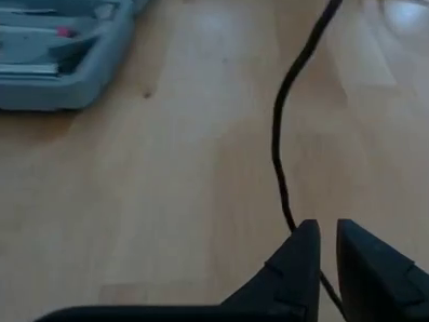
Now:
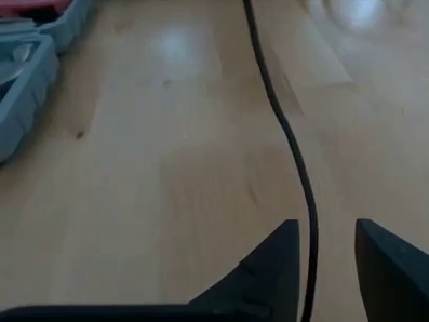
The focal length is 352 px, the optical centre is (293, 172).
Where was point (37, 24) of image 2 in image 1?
out of view
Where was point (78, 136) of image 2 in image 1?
[145, 96]
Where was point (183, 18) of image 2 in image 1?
out of view
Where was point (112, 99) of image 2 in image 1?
[176, 67]
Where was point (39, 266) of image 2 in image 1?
[111, 203]
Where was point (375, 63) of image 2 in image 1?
[420, 71]
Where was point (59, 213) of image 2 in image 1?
[128, 162]
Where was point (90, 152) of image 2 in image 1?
[155, 113]
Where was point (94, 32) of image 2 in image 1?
[161, 0]
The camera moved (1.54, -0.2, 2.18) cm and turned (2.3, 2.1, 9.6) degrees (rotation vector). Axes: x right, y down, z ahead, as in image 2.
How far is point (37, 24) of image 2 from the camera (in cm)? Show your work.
Same point in image 1: out of view, so can't triangulate
Depth by eye ≈ 27.3 cm
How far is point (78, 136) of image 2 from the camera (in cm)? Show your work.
Same point in image 1: (145, 96)
Lens distortion: small
Corrected for the turn = (145, 96) rotated by (-2.3, -2.1, -9.6) degrees = (121, 136)
Shift in x = 121 - 78 = 43 px
Pixels from centre = 121 - 293 = -172 px
Depth = (focal length × move right - pixels from centre × move ahead) / shift = (352 × 1.54 - (-172) × 2.18) / 43 = (542.08 - (-374.96)) / 43 = 917.04 / 43 = 21.3 cm
